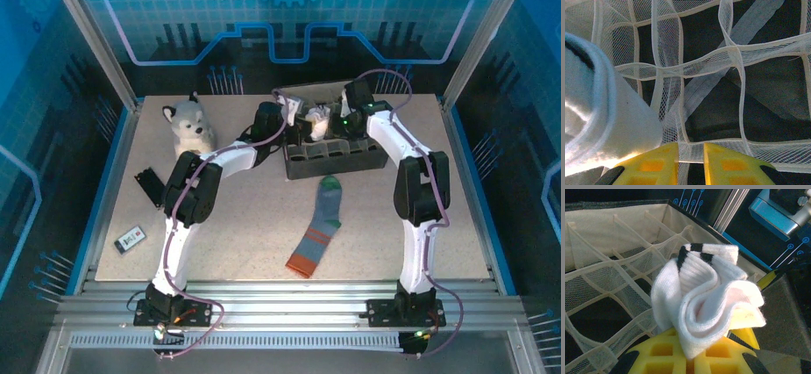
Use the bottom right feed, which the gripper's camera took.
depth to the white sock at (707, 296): 7cm
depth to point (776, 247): 53cm
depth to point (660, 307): 8cm
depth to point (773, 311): 10cm
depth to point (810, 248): 47cm
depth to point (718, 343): 7cm
